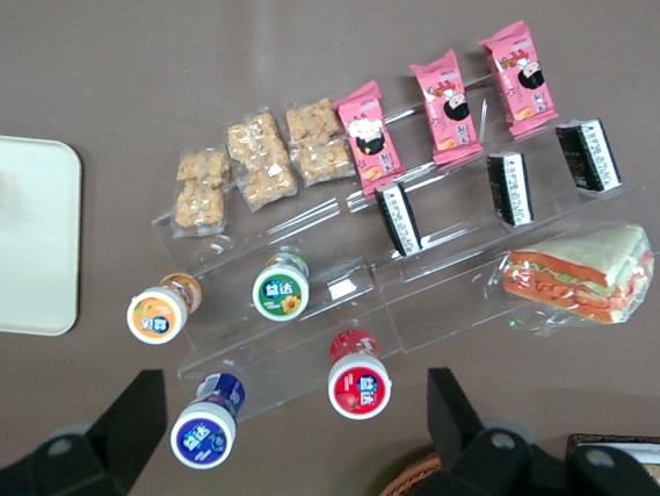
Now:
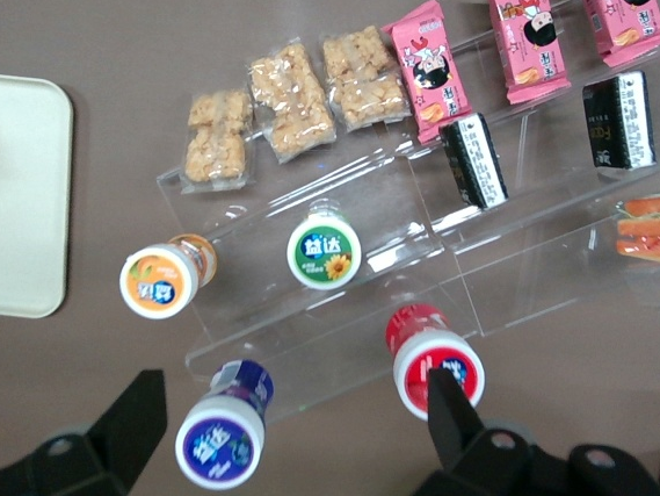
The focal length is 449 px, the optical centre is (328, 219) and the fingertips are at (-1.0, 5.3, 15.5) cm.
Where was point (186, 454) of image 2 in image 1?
[178, 444]
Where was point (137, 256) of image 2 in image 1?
[140, 297]
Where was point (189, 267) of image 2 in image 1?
[179, 304]
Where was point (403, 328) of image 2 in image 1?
[339, 349]
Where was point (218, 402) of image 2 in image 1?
[201, 407]
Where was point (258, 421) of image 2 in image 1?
[230, 420]
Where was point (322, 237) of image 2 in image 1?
[278, 283]
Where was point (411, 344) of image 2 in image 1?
[339, 364]
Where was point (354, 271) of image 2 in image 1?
[303, 307]
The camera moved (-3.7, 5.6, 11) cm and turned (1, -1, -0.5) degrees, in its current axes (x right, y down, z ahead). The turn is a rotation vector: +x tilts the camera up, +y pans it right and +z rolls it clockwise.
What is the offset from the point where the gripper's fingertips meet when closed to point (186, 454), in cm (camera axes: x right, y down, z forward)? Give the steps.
Same point in image 1: (178, 444)
Lens distortion: small
With the camera's turn undone = (178, 444) rotated by (-1, 1, 0.5) degrees = (183, 451)
Disparity in x = 183 − 186 = -3 px, too small to triangulate
Depth ≈ 28.1 cm
Right of the camera ≈ -9.0 cm
Down from the camera ≈ 14.9 cm
Offset = (right, down, depth) − fingertips = (-9.0, 14.9, 28.1) − (-1.0, 5.3, 15.5) = (-8.0, 9.6, 12.6) cm
Is that point where the fingertips would close? no
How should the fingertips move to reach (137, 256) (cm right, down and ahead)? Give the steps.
Same point in image 1: (140, 297)
Lens distortion: small
With the camera's turn undone = (140, 297) rotated by (-1, 1, 0.5) degrees = (148, 303)
Disparity in y = 303 − 256 = 47 px
Pixels from centre = 303 − 219 = 84 px
Depth = (focal length × move down − pixels from centre × move ahead) ÷ disparity = (449 × 5.6 − 84 × 11) ÷ 47 = (2514.4 − 924) ÷ 47 = 1590.4 ÷ 47 = 33.8 cm
Right of the camera = (x − centre x) × depth ÷ focal length = (137 − 328) × 33.8 ÷ 449 = -14.4 cm
Down from the camera = (y − centre y) × depth ÷ focal length = (256 − 219) × 33.8 ÷ 449 = 2.8 cm
Offset = (right, down, depth) − fingertips = (-14.4, 2.8, 33.8) − (-1.0, 5.3, 15.5) = (-13.4, -2.5, 18.3) cm
Is that point where the fingertips would close? no
